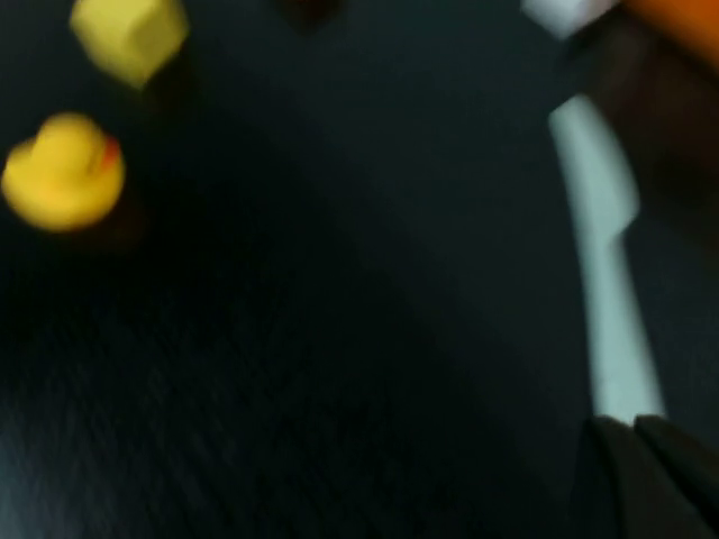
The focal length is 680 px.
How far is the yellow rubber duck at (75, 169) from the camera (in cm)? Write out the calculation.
Actual size ≈ 5.7 cm
Opposite edges: (19, 217), (113, 138)
Apparent size = √((113 − 19)² + (217 − 138)²) = 123 px
Depth = focal length × actual size ÷ apparent size = 680 × 5.7 ÷ 123 = 31.5 cm
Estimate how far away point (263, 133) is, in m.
0.338
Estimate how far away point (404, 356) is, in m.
0.290
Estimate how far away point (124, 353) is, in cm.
29.2
